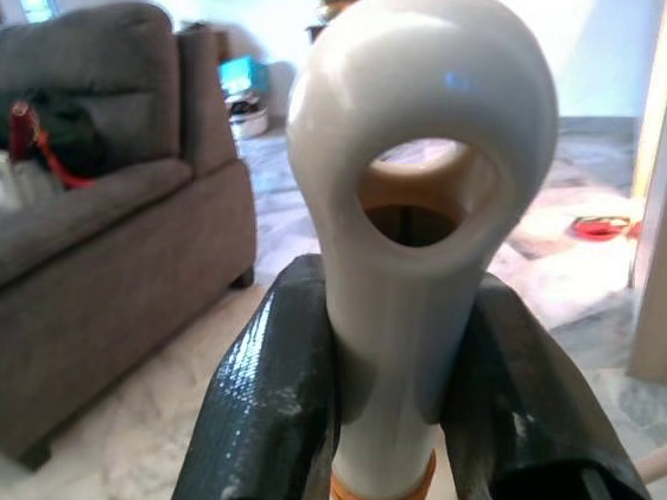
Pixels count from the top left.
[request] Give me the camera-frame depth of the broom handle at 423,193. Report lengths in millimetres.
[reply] It's 68 millimetres away.
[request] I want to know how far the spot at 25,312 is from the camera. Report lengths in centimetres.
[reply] Approximately 95.5 centimetres.
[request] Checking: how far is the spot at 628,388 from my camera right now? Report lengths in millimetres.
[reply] Its depth is about 1075 millimetres.
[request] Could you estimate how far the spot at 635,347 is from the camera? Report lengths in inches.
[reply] Around 41.4 inches.
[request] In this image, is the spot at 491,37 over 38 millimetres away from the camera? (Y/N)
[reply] Y
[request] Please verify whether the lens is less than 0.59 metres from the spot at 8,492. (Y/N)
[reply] N
